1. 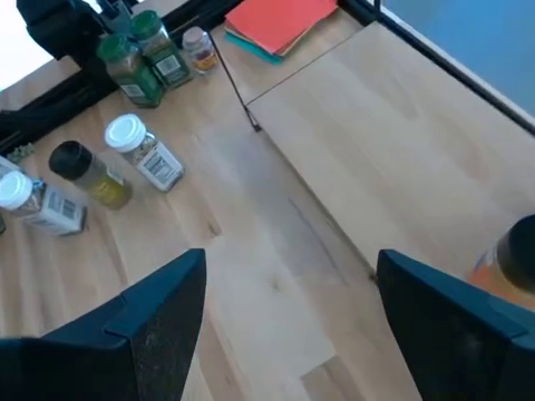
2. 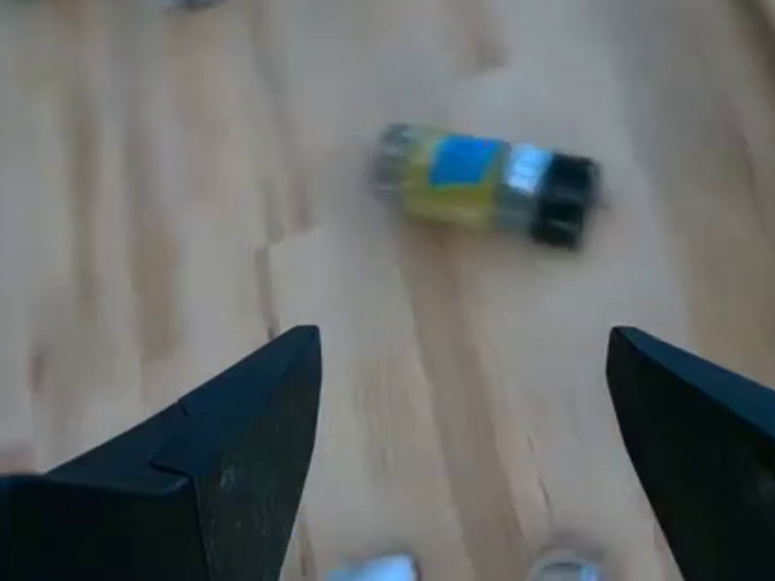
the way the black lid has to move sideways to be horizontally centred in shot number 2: left.
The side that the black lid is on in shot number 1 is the left.
